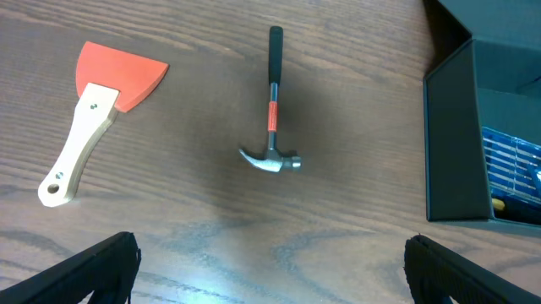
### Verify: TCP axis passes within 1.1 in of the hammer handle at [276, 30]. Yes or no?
no

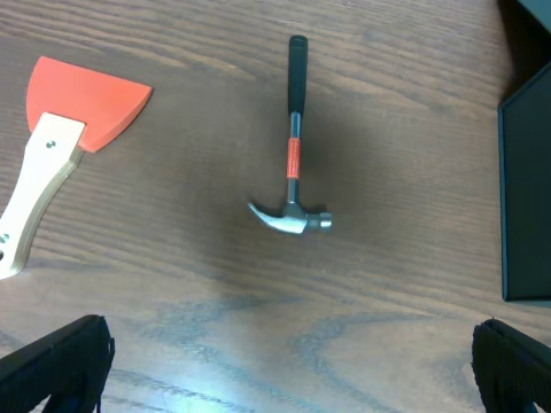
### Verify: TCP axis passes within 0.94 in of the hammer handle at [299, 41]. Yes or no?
no

